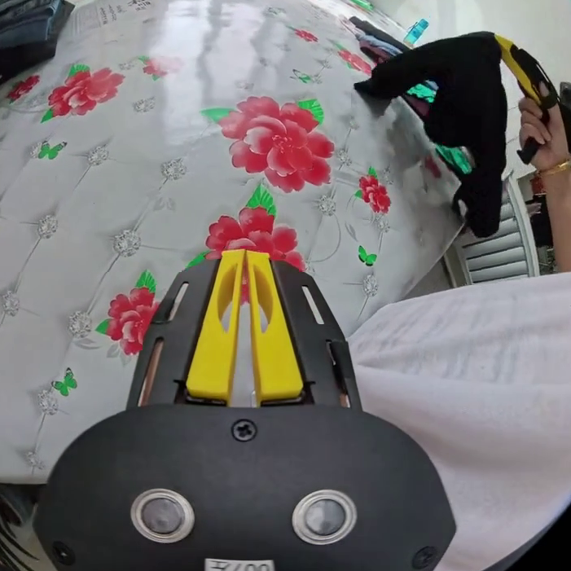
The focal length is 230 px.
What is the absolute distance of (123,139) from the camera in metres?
0.243

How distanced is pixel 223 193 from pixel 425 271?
0.455 meters

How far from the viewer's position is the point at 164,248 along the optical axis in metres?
0.265

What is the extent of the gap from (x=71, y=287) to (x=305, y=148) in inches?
17.16

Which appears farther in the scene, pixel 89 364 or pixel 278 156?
pixel 278 156

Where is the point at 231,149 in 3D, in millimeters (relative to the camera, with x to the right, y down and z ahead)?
(-81, -213, 312)

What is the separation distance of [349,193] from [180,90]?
36.8cm

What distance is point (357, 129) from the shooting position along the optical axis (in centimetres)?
43.8

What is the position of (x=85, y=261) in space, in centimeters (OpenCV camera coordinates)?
(-25.3, -2.3, 22.0)

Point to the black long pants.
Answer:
(467, 91)

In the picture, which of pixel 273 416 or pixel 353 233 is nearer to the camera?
pixel 273 416

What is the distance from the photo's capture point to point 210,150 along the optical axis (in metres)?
0.299

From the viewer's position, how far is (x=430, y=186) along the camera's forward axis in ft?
1.742

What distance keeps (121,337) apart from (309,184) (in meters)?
0.364

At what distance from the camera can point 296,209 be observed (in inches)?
13.62

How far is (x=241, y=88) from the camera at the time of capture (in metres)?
0.333

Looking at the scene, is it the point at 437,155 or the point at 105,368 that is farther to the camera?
the point at 437,155

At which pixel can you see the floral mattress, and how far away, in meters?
[182,124], 0.282 meters

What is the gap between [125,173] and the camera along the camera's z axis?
0.803ft
